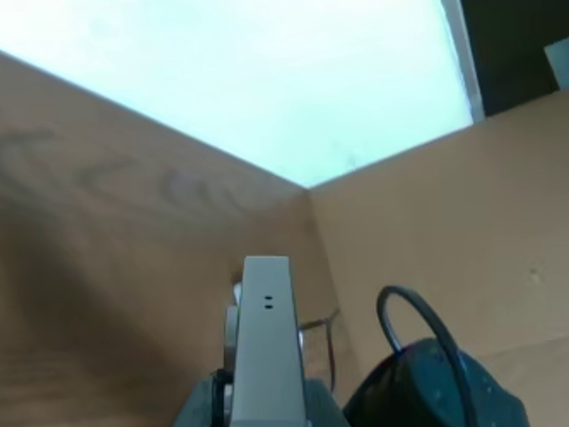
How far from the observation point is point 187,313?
0.615m

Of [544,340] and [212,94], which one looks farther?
[544,340]

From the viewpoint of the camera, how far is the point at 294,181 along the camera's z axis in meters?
1.119

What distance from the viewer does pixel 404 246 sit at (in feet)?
3.525

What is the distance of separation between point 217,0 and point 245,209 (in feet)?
1.323

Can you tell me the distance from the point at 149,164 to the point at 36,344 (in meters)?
0.283

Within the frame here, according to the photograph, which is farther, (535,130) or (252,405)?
(535,130)

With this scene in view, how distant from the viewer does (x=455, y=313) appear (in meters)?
1.020

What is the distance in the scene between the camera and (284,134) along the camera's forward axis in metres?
0.859

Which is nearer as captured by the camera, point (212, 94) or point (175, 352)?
point (175, 352)

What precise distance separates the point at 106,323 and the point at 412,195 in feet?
2.385

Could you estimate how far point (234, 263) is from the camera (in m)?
0.765

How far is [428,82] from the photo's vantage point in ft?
2.684

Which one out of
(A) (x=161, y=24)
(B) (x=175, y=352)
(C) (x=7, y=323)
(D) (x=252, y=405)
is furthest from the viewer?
(B) (x=175, y=352)

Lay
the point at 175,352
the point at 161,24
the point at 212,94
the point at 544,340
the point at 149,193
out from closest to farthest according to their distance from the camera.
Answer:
the point at 161,24, the point at 175,352, the point at 149,193, the point at 212,94, the point at 544,340

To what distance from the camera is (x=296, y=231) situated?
1040 millimetres

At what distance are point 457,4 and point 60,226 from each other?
0.499m

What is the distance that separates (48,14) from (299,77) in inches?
12.52

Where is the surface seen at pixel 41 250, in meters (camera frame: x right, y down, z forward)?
(-0.197, 0.030, 0.448)

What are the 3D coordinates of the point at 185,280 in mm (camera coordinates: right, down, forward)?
(-113, 77, 633)

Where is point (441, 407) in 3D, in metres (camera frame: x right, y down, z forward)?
(0.063, 0.078, 0.223)

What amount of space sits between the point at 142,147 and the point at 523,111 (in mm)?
712

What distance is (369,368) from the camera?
3.525ft
